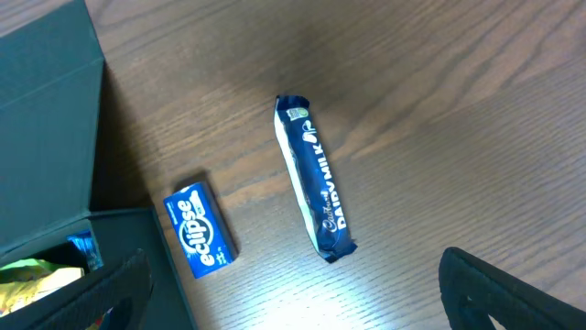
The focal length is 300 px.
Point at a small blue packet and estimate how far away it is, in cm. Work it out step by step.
Position in the image: (309, 173)
Edge pixels: (285, 96), (338, 258)
Apparent size = √((338 − 285)² + (258 − 96)²) = 170 px
True size ≈ 14.5 cm
Distance from the camera = focal length × true size ÷ apparent size = 300 × 14.5 ÷ 170 = 25.6 cm
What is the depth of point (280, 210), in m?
0.28
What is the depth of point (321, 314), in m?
0.27
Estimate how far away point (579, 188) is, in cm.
24.7
